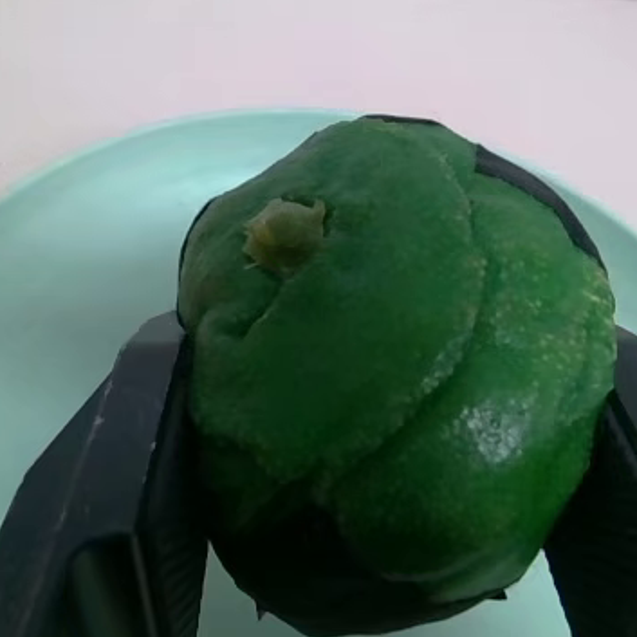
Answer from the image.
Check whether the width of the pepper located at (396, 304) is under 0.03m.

No.

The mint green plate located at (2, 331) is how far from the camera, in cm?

16cm.

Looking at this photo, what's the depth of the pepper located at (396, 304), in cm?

6cm.

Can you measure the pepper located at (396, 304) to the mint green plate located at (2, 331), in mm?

123mm.

